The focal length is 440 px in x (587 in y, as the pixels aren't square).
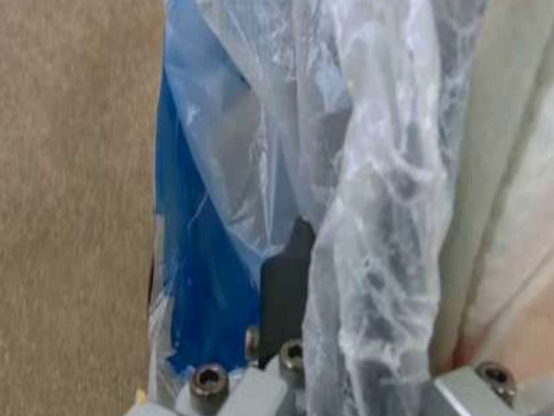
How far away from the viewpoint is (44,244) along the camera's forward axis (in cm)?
41.4

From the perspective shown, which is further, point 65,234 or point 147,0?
point 147,0

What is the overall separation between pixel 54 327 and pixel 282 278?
35.0cm

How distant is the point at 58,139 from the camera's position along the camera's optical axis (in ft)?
1.465

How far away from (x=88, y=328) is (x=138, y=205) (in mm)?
106

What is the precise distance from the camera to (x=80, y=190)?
0.439 m

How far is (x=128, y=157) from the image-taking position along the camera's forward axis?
1.533ft

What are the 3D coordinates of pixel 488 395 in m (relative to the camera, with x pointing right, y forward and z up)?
(0.041, 0.083, -0.027)

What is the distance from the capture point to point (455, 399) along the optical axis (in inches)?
3.24

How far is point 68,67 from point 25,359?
231mm

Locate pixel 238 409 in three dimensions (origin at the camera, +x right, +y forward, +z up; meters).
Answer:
(-0.007, 0.081, -0.029)

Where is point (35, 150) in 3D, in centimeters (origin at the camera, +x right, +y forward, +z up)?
(-23.9, 43.6, 4.2)

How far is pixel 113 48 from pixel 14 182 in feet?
0.508

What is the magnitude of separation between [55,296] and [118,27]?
0.239m

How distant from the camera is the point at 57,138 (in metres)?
0.446

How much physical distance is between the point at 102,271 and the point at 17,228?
0.082 m

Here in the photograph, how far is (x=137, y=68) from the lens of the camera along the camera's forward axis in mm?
500

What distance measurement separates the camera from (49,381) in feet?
1.254

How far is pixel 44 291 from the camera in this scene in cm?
40.2
